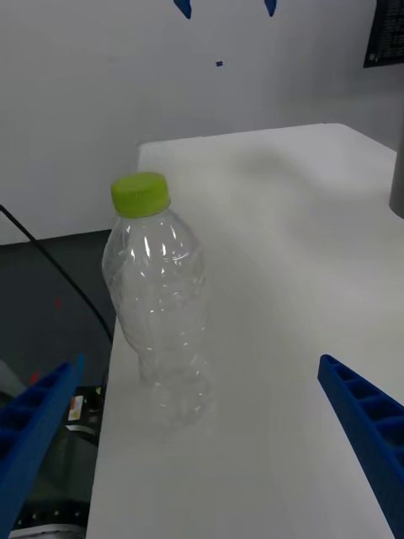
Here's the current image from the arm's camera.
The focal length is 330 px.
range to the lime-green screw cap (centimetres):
17.1
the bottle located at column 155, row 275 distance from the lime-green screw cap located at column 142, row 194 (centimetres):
4.6
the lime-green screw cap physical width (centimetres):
3.0
